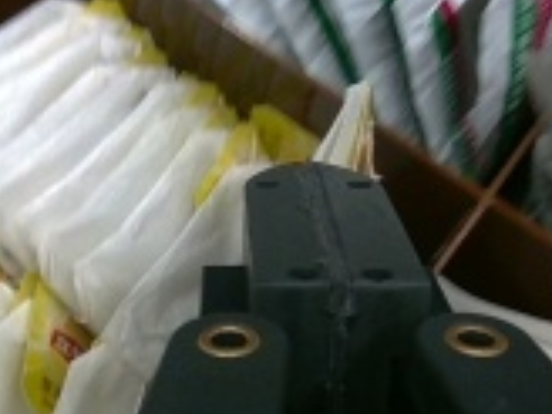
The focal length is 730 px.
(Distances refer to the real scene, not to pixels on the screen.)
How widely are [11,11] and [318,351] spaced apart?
13.6 cm

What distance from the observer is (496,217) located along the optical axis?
0.145 m

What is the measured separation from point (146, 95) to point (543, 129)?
0.086 m

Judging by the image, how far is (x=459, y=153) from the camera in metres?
0.173

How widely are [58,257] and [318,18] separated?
7.7cm

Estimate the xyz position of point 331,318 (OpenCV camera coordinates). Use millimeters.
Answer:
(7, 13, 88)

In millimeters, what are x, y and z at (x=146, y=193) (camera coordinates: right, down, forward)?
(-28, -3, 158)

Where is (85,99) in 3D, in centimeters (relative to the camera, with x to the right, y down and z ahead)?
(-4.3, -2.4, 16.6)

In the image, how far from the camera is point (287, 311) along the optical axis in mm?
88

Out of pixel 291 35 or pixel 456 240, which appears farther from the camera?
pixel 291 35

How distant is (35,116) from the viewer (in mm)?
162

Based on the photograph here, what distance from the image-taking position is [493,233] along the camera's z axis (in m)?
0.147

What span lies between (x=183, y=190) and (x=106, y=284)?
0.027 m

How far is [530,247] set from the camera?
143 mm

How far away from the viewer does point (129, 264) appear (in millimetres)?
152

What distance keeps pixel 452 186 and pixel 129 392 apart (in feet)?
0.251

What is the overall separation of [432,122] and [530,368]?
10.3cm

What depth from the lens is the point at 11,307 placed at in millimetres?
151

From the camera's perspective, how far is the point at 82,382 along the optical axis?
0.142 meters

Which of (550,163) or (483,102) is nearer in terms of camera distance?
(550,163)
